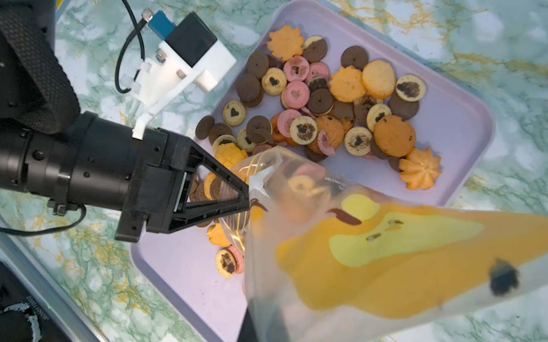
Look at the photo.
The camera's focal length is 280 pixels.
the point at column 424, row 12 to the tray at column 459, row 126 dist: 13.1 cm
depth reading for the tray at column 459, row 126: 31.4 cm
camera range to the point at column 514, row 327: 30.0 cm
larger camera distance the point at column 424, row 12 or the point at column 13, row 20: the point at column 424, row 12
the point at column 445, row 203 depth: 31.0 cm
direct distance the point at column 175, row 322–the point at column 445, row 203: 34.2 cm
